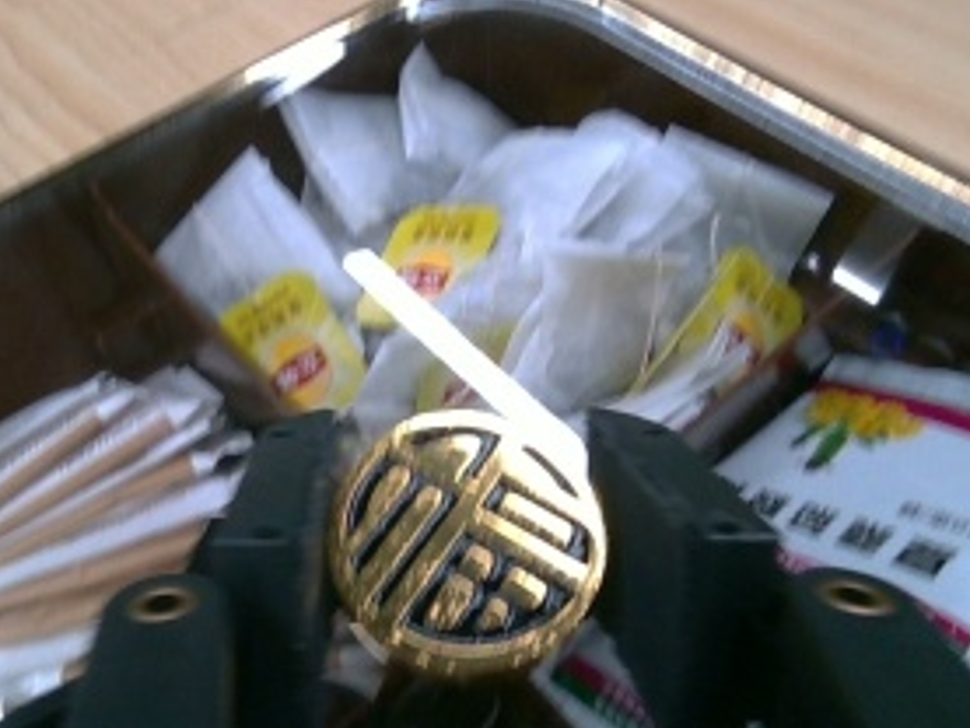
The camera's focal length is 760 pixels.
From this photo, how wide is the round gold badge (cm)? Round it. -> Looks like 3 cm.
